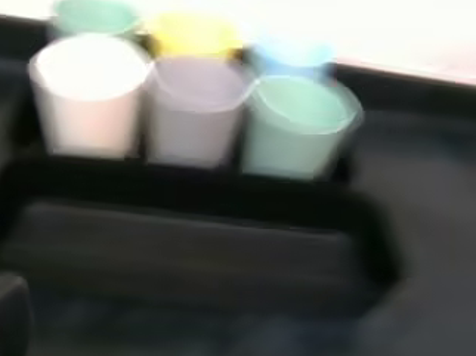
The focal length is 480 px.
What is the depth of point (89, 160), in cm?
33.3
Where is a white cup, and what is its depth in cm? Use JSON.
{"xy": [89, 70], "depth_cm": 36.5}
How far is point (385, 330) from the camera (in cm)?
32.0
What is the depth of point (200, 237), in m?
0.355
